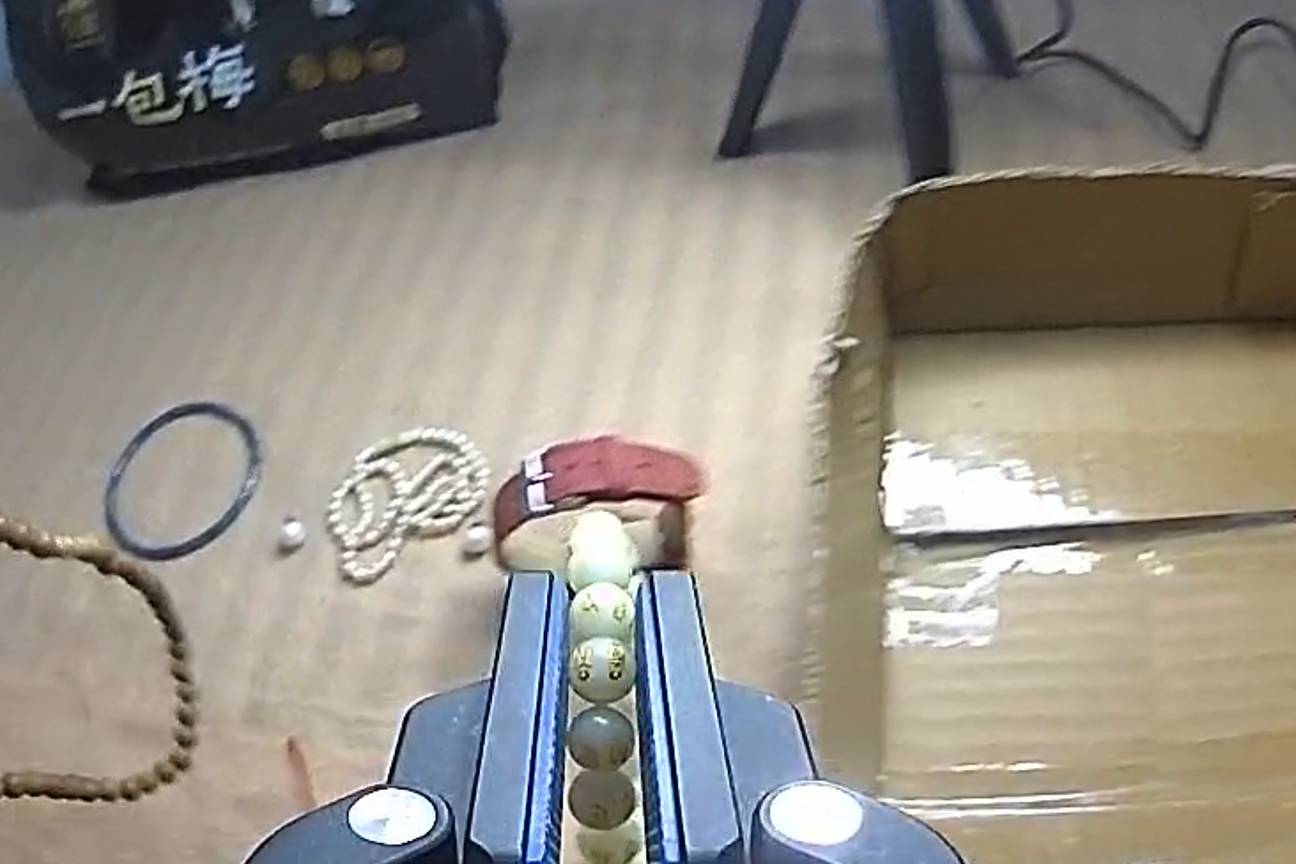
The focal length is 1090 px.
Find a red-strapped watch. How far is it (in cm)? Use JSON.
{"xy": [617, 475], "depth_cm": 29.2}
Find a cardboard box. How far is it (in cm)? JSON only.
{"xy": [1176, 570], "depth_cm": 27.4}
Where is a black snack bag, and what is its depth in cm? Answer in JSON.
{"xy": [282, 4], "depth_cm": 46.2}
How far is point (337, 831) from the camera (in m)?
0.077
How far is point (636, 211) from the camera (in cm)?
43.6
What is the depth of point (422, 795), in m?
0.080
